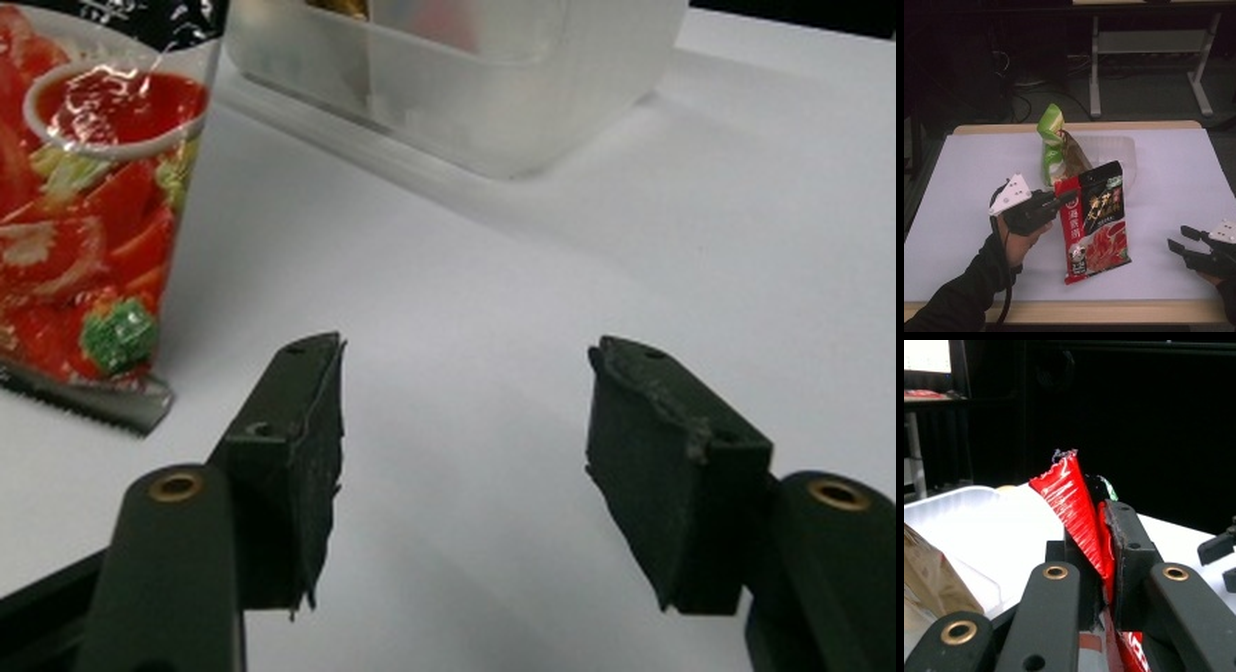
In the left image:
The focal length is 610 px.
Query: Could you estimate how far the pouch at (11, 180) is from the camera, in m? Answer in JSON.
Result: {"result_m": 0.161}
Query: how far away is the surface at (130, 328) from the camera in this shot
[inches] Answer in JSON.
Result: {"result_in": 6.4}
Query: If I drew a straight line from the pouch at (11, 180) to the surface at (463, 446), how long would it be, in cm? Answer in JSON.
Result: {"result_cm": 14.5}
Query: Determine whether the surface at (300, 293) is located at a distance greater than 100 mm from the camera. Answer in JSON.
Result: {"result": true}
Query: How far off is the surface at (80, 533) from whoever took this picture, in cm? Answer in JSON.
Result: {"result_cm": 14.8}
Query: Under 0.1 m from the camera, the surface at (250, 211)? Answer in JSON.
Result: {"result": false}
